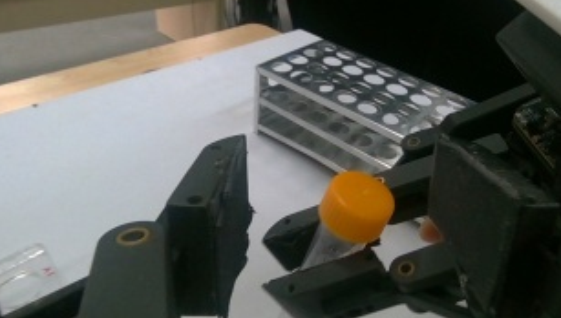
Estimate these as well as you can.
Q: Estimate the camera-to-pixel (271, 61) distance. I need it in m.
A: Roughly 0.37 m
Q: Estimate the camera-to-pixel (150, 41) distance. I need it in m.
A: Roughly 2.21 m
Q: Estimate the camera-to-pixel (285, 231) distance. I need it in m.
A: Roughly 0.15 m
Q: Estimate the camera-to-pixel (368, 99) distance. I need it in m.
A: Roughly 0.32 m
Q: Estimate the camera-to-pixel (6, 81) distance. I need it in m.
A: Roughly 1.74 m
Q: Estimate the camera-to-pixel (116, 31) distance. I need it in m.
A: Roughly 2.27 m
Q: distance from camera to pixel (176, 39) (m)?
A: Roughly 2.22 m
